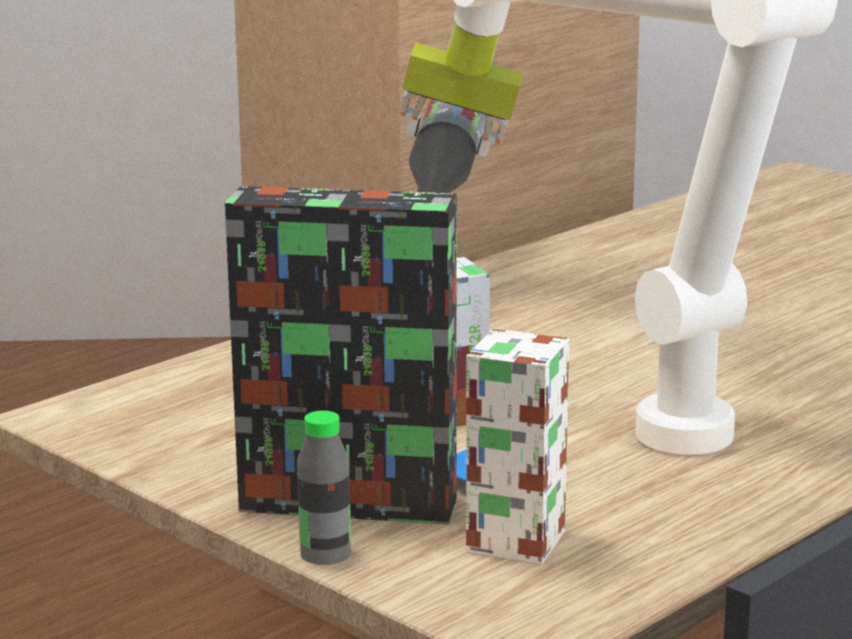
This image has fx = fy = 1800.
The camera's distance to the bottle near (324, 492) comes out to 1.60 m.
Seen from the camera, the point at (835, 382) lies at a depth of 2.03 m.
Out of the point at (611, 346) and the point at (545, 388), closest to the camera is the point at (545, 388).
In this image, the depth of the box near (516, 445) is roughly 1.59 m.
